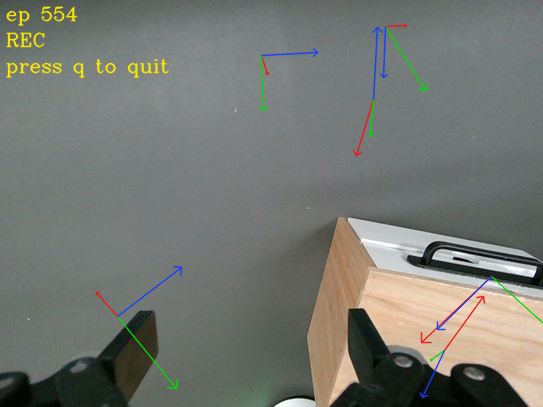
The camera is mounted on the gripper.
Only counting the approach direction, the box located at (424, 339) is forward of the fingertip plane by 9.1 inches.
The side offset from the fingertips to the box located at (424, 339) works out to 7.7 inches to the right.
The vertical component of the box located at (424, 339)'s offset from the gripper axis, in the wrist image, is 4.8 inches down.
